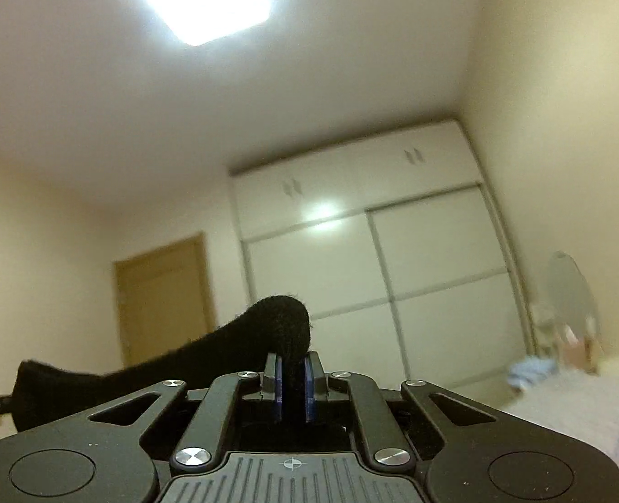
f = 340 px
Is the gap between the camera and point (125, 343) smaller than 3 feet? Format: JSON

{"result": false}

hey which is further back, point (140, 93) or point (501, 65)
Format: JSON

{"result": "point (140, 93)"}

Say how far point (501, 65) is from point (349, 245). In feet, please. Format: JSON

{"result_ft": 4.9}

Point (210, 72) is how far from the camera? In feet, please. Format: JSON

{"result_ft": 5.4}

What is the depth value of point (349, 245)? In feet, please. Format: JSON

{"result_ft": 7.1}

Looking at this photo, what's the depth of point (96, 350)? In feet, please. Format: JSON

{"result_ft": 6.8}

